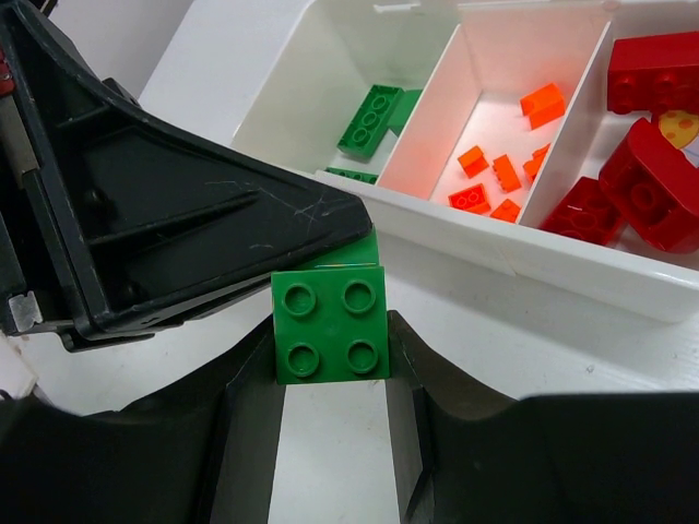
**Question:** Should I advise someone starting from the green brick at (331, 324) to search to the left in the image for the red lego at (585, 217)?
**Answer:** No.

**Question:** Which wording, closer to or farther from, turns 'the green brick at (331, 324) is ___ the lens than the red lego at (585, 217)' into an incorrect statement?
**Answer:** Farther from.

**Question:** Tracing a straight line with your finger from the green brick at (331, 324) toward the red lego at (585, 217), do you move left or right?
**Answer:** Right.

